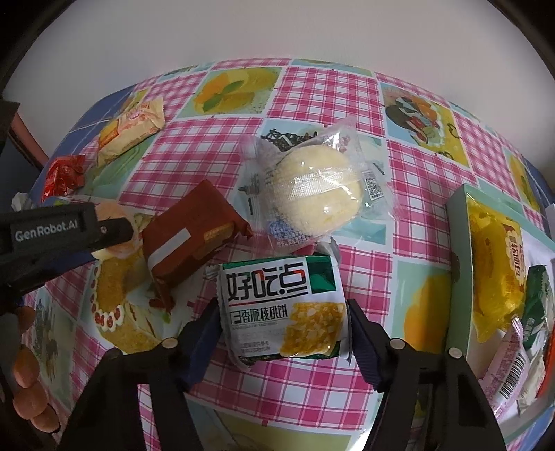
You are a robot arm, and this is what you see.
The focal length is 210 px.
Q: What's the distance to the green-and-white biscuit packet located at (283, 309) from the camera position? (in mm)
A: ~96 millimeters
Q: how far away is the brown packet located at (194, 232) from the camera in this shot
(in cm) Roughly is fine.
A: ~12 centimeters
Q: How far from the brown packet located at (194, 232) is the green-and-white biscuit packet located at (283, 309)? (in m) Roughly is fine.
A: ~0.07 meters
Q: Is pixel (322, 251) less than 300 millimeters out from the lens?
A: yes
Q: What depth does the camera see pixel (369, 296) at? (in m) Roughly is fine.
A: ~0.13 meters
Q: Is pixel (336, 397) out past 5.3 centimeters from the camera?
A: yes
